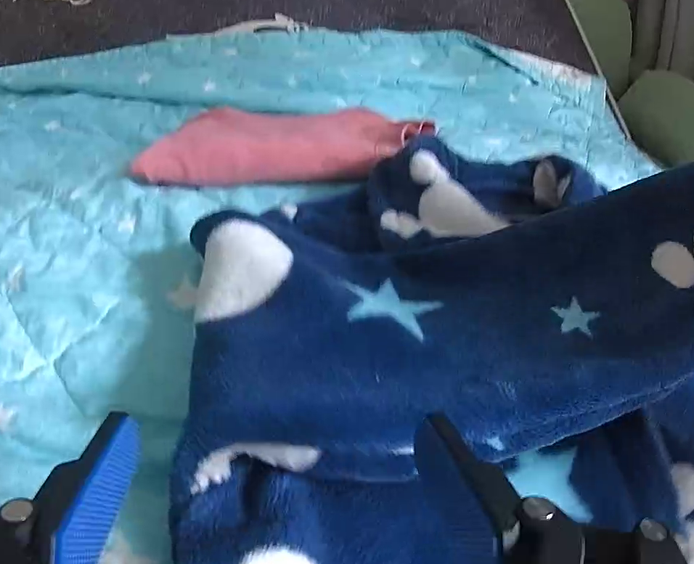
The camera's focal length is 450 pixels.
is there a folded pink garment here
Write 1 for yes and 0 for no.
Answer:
1
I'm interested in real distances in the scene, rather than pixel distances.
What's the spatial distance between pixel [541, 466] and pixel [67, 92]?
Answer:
79.5 cm
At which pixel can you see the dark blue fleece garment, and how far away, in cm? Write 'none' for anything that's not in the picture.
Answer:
[438, 354], 18.7 cm
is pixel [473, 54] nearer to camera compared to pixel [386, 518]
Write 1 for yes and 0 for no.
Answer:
0
